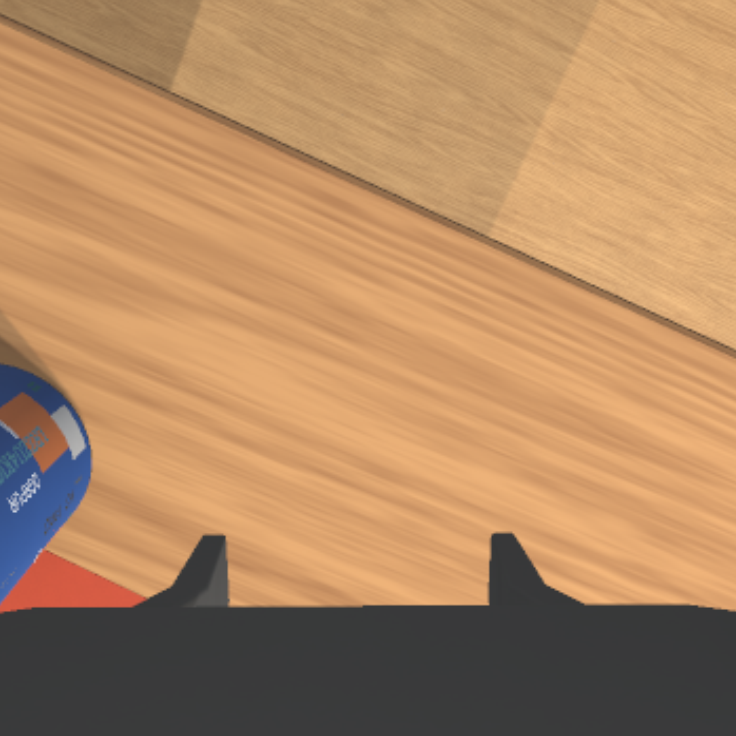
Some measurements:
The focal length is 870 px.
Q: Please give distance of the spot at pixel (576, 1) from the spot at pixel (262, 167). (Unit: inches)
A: 38.2 inches
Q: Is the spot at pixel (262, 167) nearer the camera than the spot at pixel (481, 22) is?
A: yes
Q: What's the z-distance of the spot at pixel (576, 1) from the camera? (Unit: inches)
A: 44.2 inches
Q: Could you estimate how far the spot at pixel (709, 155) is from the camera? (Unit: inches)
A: 45.9 inches
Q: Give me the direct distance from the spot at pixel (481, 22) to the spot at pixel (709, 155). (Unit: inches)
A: 13.6 inches
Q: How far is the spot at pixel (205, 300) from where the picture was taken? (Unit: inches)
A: 11.7 inches
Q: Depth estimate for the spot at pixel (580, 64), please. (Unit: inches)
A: 44.8 inches
